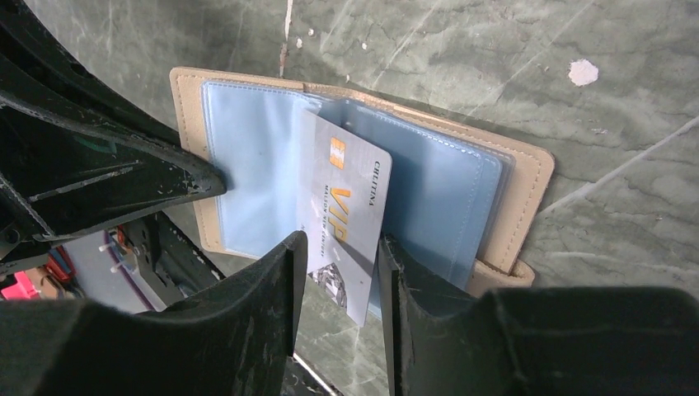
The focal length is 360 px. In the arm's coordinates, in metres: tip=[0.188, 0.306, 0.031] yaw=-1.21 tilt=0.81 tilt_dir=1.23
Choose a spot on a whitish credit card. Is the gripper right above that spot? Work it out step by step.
Whitish credit card: at (345, 165)
Spot straight below the gripper: (345, 239)
Offset right in the picture ~ 0.002 m
Offset up in the picture ~ 0.033 m
Picture right, in the arm's axes = (cos(yaw), sin(yaw)) = (cos(-1.21), sin(-1.21)) = (0.353, -0.936)
Picture up, in the arm's axes = (-sin(yaw), cos(yaw)) = (0.936, 0.353)
Move = offset right * picture right + offset up * picture up = 0.002 * (0.353, -0.936) + 0.033 * (0.936, 0.353) = (0.032, 0.010) m
Target = tip + move = (0.188, 0.306) + (0.032, 0.010) = (0.220, 0.316) m
Length of the move = sqrt(0.032**2 + 0.010**2) = 0.034 m
Lined up (within 0.02 m)? 0.034 >= 0.02, so no
